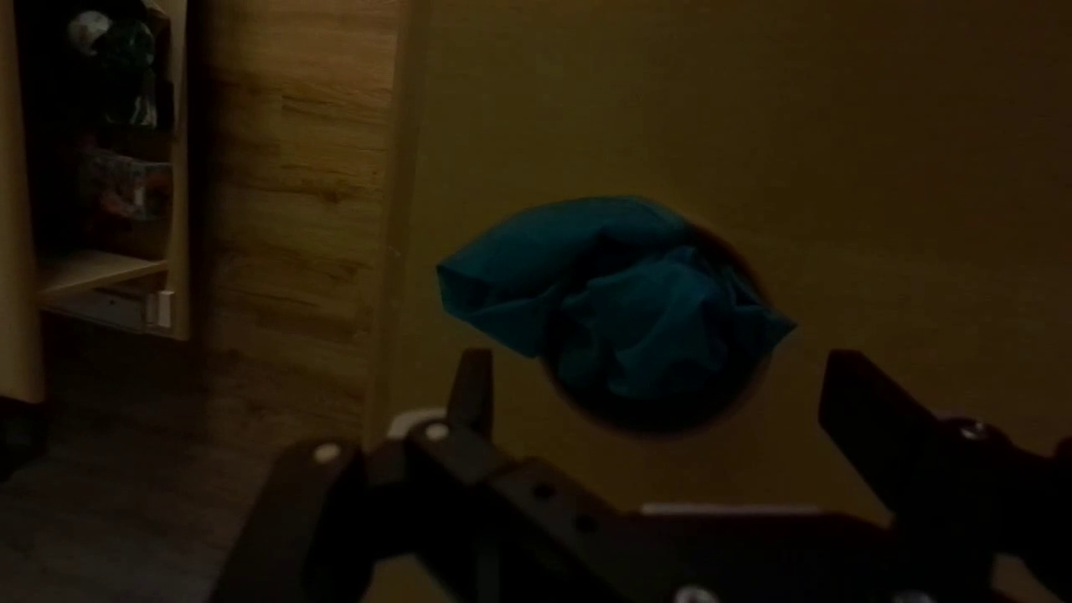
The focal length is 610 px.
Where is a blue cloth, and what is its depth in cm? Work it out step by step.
Position in the image: (586, 283)
Edges: (500, 223), (727, 368)
Apparent span = √((727 - 500)² + (368 - 223)²) = 269 px
Actual span ≈ 11.8 cm
Depth = focal length × actual span / apparent span = 610 × 11.8 / 269 = 26.8 cm
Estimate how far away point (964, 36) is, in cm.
33.0
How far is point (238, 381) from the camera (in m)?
1.371
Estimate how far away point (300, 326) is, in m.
1.313
